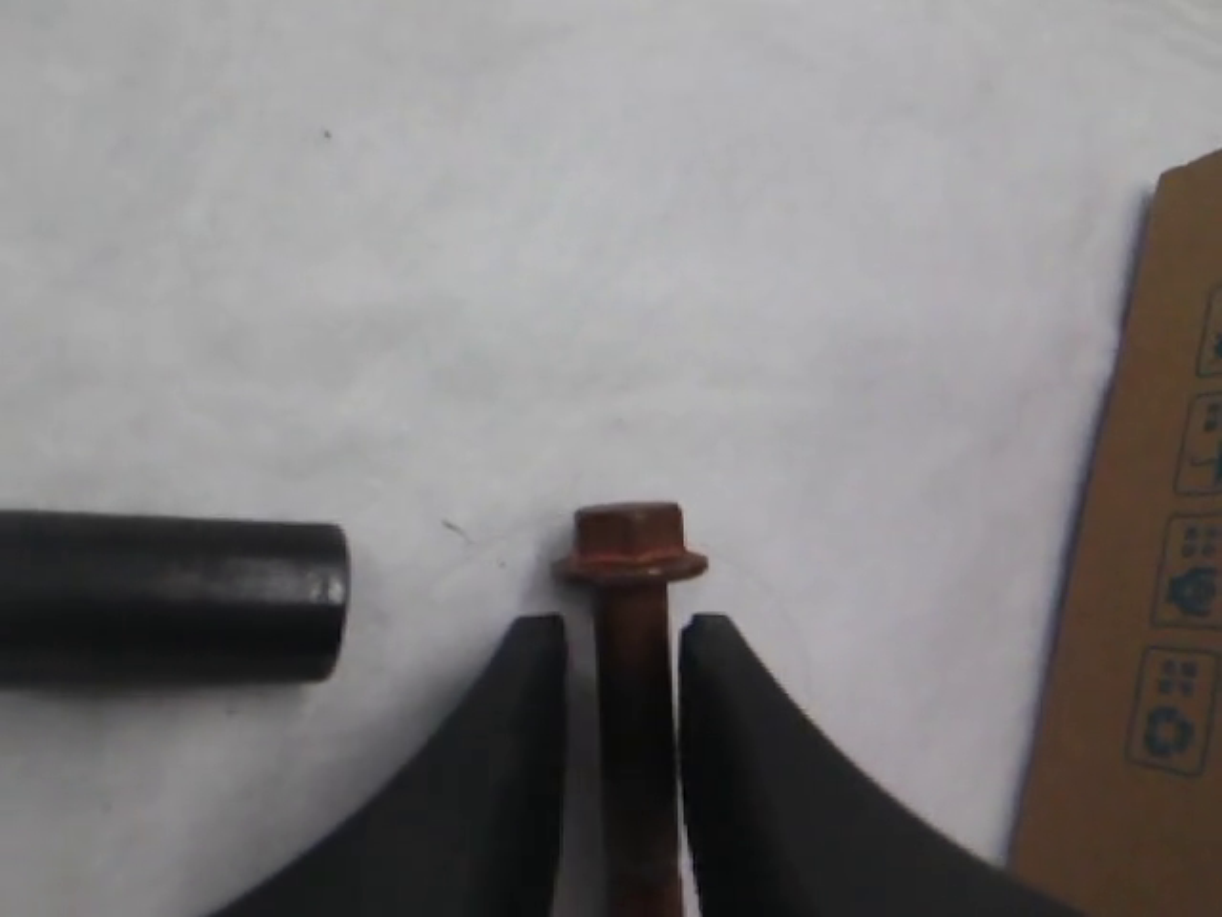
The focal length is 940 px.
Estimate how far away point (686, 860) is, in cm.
12.7
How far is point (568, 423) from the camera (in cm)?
12.8
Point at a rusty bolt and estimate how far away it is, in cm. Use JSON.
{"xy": [631, 545], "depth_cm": 11.6}
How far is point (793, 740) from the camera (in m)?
0.09
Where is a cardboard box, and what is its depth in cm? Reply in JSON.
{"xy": [1127, 575], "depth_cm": 15.2}
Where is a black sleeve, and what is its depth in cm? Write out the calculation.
Location: (174, 598)
Edge pixels: (170, 686), (177, 518)
Span in pixels = √((177 - 170)² + (686 - 518)²) = 168 px
Physical span ≈ 1.7 cm
Distance from the camera = focal length × physical span / span in pixels = 940 × 1.7 / 168 = 9.5 cm
